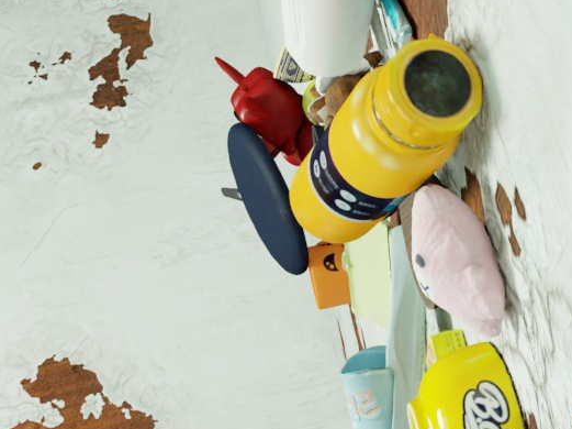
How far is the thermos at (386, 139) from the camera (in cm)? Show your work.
Opposite edges: (469, 56), (300, 226)
True span across the line of sight ~ 16.5 cm
Span in pixels = sqrt((469 - 300)**2 + (226 - 56)**2) = 240 px
Focal length ~ 1010 px
Distance = focal length * true span / span in pixels = 1010 * 16.5 / 240 = 69.4 cm
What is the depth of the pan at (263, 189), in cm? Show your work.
Opposite edges: (230, 127), (304, 271)
True span across the line of sight ~ 20.8 cm
Span in pixels = sqrt((304 - 230)**2 + (271 - 127)**2) = 162 px
Distance = focal length * true span / span in pixels = 1010 * 20.8 / 162 = 129.7 cm
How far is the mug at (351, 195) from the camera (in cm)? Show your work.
Opposite edges: (319, 135), (396, 209)
True span across the line of sight ~ 10.2 cm
Span in pixels = sqrt((396 - 319)**2 + (209 - 135)**2) = 107 px
Distance = focal length * true span / span in pixels = 1010 * 10.2 / 107 = 96.3 cm
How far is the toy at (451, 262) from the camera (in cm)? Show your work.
Opposite edges: (431, 184), (479, 339)
True span across the line of sight ~ 10.5 cm
Span in pixels = sqrt((479 - 431)**2 + (339 - 184)**2) = 162 px
Distance = focal length * true span / span in pixels = 1010 * 10.5 / 162 = 65.5 cm
